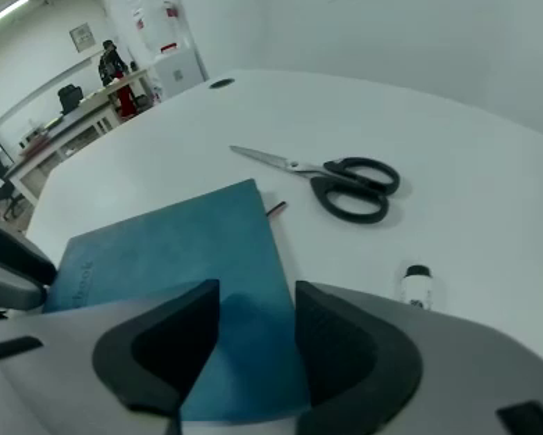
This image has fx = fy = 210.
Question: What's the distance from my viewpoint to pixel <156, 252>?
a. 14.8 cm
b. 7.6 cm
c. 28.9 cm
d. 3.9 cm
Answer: a. 14.8 cm

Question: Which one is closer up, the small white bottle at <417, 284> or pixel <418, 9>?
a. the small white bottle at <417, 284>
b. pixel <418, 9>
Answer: a. the small white bottle at <417, 284>

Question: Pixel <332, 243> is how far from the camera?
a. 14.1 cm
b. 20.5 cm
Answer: a. 14.1 cm

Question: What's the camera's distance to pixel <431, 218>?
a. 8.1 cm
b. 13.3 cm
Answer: b. 13.3 cm

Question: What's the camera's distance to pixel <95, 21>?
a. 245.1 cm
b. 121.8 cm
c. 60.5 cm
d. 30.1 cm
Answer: a. 245.1 cm

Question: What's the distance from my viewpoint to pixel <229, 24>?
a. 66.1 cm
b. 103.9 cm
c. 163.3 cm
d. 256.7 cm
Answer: a. 66.1 cm

